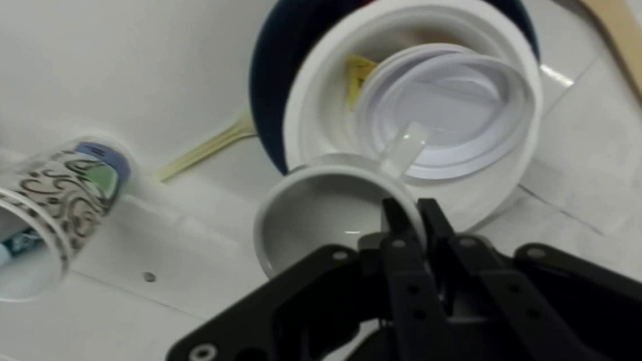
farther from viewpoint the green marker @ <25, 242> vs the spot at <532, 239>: The spot at <532, 239>
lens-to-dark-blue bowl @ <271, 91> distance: 0.269 metres
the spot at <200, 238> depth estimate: 0.401 metres
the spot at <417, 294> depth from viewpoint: 0.095 metres
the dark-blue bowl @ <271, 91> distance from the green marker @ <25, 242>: 0.193 metres
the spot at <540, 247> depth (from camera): 0.121 metres
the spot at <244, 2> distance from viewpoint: 0.293 metres
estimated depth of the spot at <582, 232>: 0.351 metres
